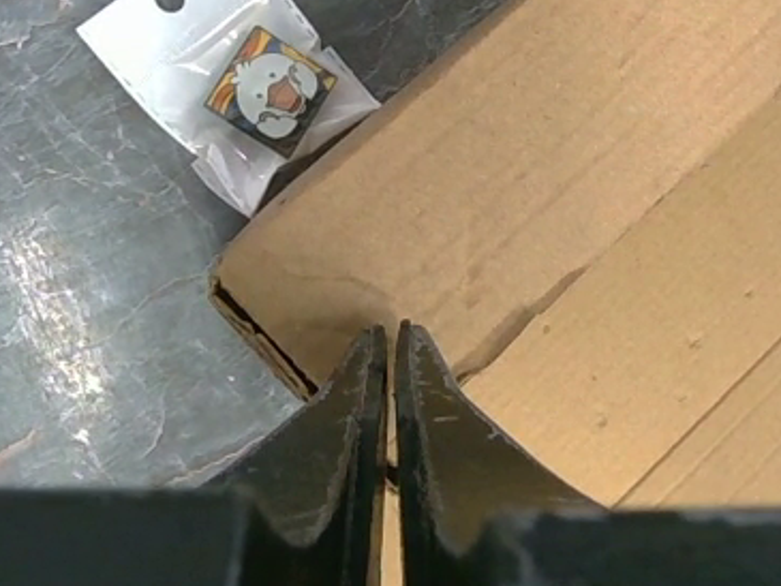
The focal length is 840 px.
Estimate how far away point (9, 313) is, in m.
0.220
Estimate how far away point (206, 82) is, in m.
0.224
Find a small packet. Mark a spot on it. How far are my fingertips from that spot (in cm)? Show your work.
Where the fingertips would meet: pixel (387, 351), depth ≈ 14.9 cm
Small packet: pixel (204, 41), depth ≈ 22.4 cm
Ahead = object depth - fingertip depth = 22.4 - 14.9 = 7.5 cm
Right of the fingertips ≈ -5.0 cm
Down from the fingertips ≈ -7.3 cm
Straight-line distance = √(ahead² + right² + down²) = √(7.5² + (-5.0)² + (-7.3)²) = 11.6 cm
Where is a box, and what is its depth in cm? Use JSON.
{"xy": [632, 202], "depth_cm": 16.3}
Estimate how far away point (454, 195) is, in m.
0.153
